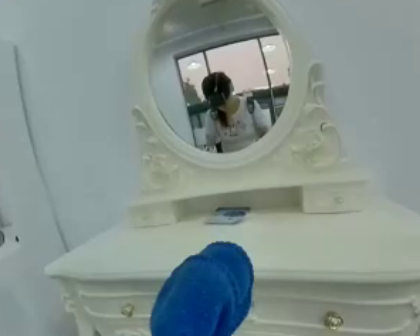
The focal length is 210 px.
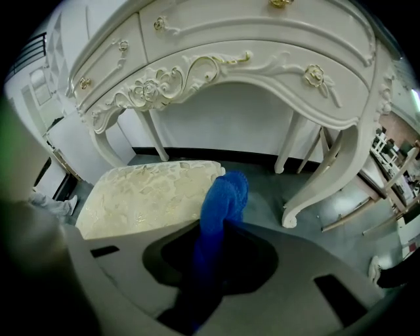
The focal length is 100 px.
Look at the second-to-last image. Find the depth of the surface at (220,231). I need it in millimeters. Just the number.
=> 523
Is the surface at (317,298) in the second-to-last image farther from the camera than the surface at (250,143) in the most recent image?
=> No
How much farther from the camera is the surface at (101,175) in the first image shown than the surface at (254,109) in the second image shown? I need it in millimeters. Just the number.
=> 405
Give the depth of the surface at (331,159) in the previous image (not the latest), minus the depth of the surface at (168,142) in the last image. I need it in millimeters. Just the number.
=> -160
